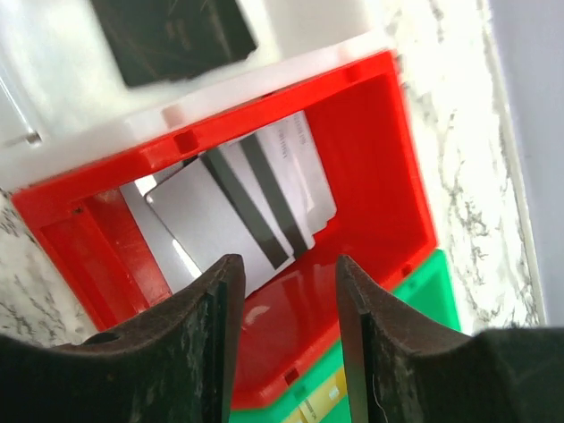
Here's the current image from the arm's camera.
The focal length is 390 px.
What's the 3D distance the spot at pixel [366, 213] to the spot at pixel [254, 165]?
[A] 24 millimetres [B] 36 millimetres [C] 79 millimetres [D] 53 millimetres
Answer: C
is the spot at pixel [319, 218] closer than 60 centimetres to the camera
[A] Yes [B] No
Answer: A
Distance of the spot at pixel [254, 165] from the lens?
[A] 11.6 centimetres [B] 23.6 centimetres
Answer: B
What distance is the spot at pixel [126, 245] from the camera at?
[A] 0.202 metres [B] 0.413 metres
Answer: A
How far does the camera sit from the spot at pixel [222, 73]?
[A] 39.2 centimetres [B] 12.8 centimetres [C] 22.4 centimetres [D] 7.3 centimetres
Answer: C
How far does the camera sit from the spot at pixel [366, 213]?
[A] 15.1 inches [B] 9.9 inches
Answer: B
